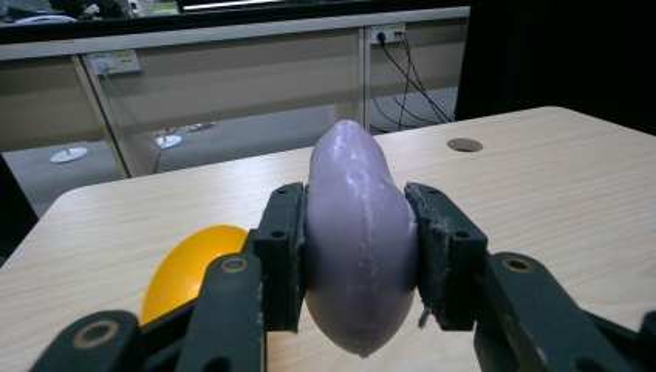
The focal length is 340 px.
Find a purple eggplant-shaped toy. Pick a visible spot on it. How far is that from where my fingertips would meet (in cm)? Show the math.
Where the fingertips would meet: at (356, 208), depth ≈ 11.4 cm
Purple eggplant-shaped toy: at (359, 239), depth ≈ 7.7 cm
Ahead = object depth − fingertip depth = 7.7 − 11.4 = -3.7 cm
Right of the fingertips ≈ -0.2 cm
Down from the fingertips ≈ 0.5 cm
Straight-line distance = √(ahead² + right² + down²) = √((-3.7)² + (-0.2)² + 0.5²) = 3.7 cm
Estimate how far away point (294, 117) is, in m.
2.939
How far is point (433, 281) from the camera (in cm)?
8.0
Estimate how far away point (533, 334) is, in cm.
5.0
